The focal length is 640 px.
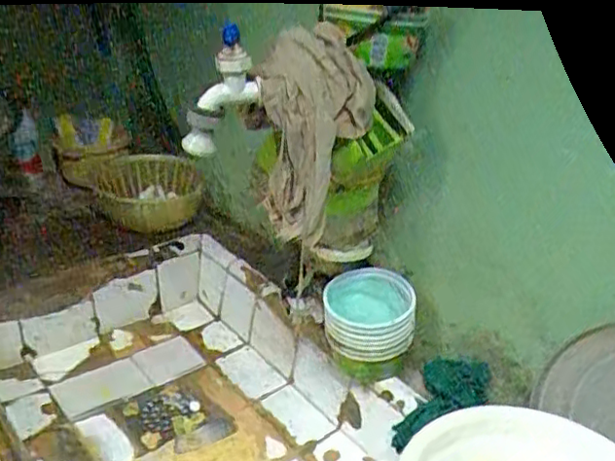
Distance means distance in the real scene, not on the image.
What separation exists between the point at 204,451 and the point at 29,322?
1.014 ft

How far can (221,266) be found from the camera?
3.457 ft

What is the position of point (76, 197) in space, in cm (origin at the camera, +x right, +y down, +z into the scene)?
(-35.0, -4.9, 96.8)

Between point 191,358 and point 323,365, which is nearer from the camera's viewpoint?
point 323,365

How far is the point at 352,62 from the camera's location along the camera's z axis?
24.62 inches

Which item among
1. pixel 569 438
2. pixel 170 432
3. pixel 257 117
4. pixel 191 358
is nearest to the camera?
pixel 569 438

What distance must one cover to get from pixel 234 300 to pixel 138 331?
15.6 cm

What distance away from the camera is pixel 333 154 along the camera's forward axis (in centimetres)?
63.5

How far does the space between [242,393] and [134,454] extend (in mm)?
169

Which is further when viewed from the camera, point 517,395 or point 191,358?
point 191,358

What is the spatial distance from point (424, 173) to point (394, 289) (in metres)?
0.153

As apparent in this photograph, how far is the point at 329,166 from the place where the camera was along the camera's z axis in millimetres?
638

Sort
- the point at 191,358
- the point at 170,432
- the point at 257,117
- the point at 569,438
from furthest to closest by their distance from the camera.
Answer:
the point at 191,358, the point at 170,432, the point at 257,117, the point at 569,438

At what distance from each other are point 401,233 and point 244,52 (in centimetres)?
30.6

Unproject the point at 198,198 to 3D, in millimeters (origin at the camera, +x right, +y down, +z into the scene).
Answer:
(-170, -49, 994)

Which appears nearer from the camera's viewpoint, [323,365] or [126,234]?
[323,365]

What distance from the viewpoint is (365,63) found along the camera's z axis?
0.629 m

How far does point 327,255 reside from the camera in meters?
0.733

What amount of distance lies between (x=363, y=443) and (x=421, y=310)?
0.189 metres

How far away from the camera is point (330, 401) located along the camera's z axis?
87.9cm

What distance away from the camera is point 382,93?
0.654 meters

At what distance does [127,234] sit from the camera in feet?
3.362

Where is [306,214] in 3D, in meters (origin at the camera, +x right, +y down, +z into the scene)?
(-0.002, -0.017, 0.660)
